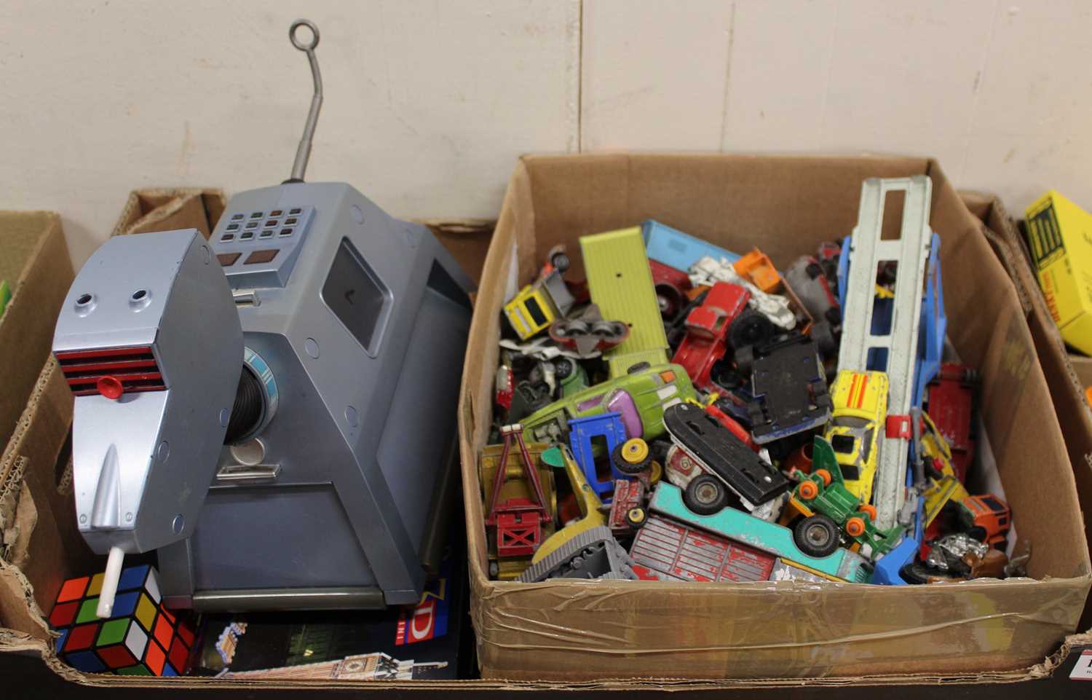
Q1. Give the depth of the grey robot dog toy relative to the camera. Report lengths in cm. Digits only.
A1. 54.2

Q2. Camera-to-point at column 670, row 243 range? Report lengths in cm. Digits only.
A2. 78.1

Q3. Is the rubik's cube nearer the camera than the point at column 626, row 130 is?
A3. Yes

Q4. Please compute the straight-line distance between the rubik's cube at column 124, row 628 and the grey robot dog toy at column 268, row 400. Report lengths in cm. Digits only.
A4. 15.4

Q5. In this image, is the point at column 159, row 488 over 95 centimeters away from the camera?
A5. No

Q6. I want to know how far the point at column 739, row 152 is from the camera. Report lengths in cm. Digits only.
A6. 79.2

